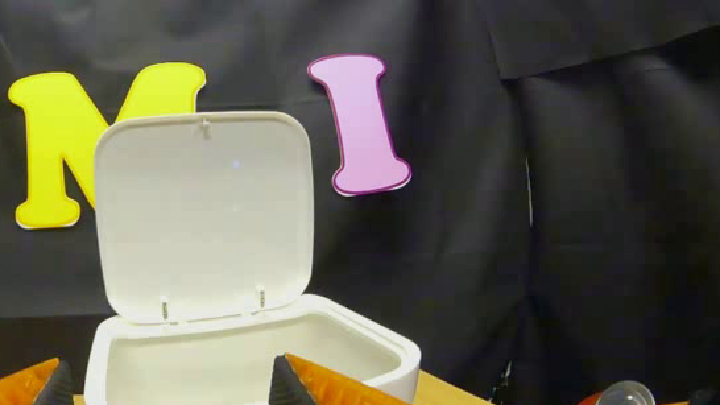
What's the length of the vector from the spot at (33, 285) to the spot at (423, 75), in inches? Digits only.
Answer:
33
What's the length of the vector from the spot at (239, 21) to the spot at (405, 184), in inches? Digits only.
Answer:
19
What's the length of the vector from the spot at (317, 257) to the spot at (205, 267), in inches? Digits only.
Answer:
17
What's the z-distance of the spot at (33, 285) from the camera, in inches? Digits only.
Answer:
19
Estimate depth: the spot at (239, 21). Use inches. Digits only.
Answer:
29
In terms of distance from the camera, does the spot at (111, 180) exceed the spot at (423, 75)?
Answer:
no
